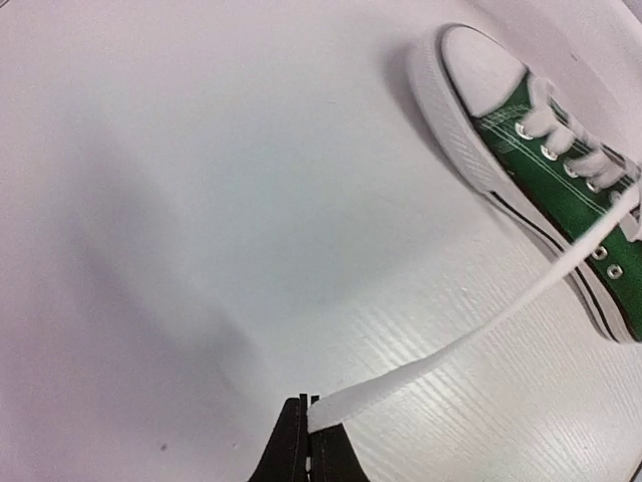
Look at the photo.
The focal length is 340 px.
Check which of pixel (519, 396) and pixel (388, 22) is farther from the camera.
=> pixel (388, 22)
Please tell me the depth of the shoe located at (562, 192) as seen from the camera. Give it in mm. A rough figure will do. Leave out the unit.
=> 145
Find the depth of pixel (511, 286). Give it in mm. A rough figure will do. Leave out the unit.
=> 172
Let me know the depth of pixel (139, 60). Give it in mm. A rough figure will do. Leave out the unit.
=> 172
